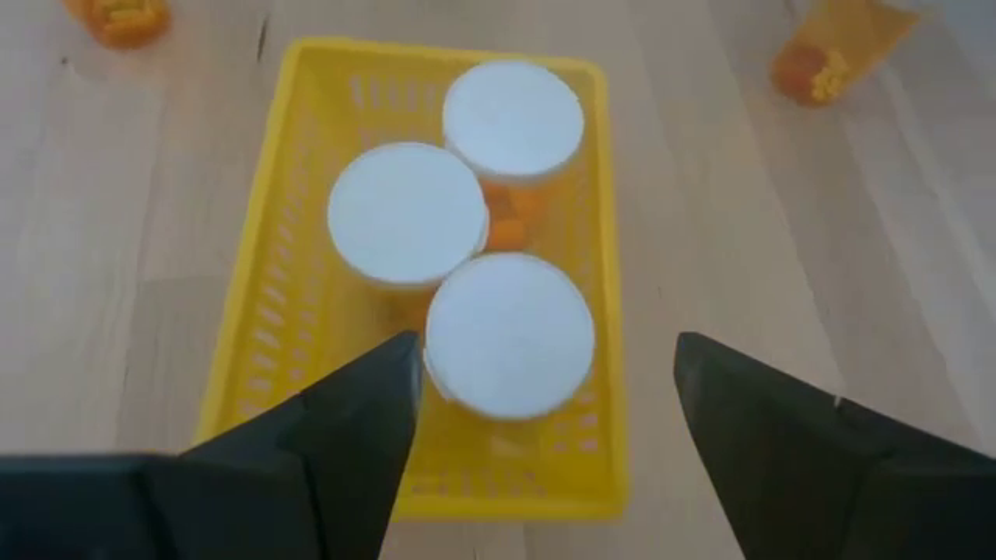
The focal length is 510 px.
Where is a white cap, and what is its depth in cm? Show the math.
Position in the image: (509, 329)
Edges: (508, 254), (508, 419)
Size in the image = 419 - 254 = 165 px
True size ≈ 4.5 cm
Distance from the camera = focal length × true size / size in the image = 510 × 4.5 / 165 = 13.9 cm
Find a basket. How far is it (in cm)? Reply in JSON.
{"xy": [333, 109], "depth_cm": 19.2}
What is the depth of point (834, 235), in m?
0.231
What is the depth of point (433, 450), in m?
0.179
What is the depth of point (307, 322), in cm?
17.8
